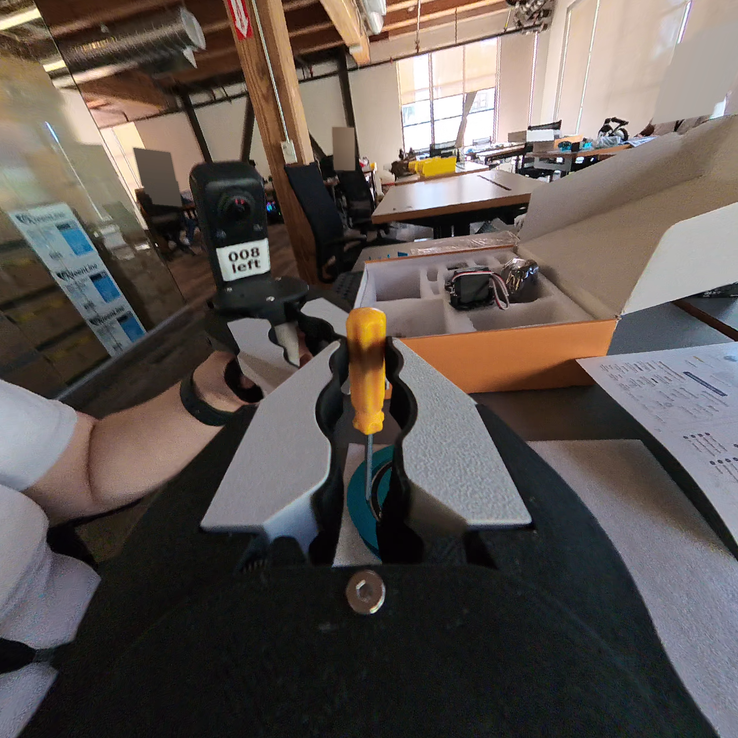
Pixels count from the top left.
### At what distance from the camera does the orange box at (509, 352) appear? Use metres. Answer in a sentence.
The camera sees the orange box at (509, 352) at a depth of 0.347 metres.

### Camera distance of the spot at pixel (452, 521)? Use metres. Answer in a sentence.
The camera sees the spot at pixel (452, 521) at a depth of 0.065 metres.

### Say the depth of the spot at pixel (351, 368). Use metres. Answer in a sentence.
Seen from the camera, the spot at pixel (351, 368) lies at a depth of 0.146 metres.

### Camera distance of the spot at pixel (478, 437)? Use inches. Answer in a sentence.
Along the camera's viewing axis, the spot at pixel (478, 437) is 3.3 inches out.

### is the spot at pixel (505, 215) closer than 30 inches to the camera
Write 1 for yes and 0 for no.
0

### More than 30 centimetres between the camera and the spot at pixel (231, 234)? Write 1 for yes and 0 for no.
0

